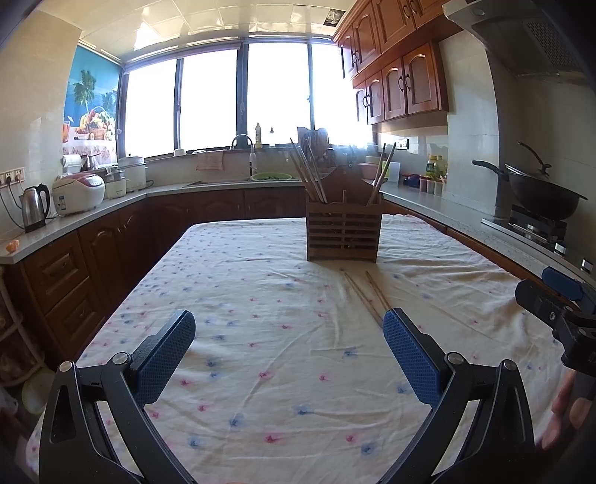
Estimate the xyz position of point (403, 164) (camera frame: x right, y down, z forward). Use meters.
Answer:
(0.972, -0.669, 1.657)

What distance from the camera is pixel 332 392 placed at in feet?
0.577

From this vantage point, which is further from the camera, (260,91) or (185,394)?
(260,91)

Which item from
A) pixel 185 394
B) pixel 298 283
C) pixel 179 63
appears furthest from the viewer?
pixel 179 63

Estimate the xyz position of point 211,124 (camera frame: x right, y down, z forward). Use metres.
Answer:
(-0.723, -1.152, 1.923)

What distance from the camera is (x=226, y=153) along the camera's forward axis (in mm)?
1833

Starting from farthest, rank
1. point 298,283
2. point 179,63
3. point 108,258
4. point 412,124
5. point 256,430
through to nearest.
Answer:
point 179,63
point 412,124
point 108,258
point 298,283
point 256,430

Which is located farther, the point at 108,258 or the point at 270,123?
the point at 270,123

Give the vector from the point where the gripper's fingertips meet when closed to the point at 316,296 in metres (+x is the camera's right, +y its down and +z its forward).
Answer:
(0.045, 0.043, 0.202)

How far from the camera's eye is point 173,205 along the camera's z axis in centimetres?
142.0

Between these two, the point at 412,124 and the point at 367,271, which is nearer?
the point at 367,271

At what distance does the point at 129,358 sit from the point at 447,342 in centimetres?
30.6

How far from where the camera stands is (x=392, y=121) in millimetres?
1373

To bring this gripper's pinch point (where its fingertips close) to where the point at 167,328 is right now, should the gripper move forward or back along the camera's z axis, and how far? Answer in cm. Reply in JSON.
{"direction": "back", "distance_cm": 4.9}

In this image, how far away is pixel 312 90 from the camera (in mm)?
1864

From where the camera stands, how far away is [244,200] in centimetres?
146.0

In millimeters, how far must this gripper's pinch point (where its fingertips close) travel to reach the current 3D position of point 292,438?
118

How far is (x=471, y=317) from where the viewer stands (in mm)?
243

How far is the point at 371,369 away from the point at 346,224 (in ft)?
0.921

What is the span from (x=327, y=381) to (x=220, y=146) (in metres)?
2.188

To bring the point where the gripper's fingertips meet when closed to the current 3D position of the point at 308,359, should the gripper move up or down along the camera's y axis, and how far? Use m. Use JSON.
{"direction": "down", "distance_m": 0.085}

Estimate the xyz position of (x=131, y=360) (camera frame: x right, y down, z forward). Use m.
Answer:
(-0.054, 0.040, 0.059)

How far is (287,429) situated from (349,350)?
11.4 centimetres

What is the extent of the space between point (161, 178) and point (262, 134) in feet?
3.348

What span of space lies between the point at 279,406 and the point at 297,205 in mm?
1395

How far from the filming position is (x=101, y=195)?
3.198 ft

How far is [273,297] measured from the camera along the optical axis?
0.330m
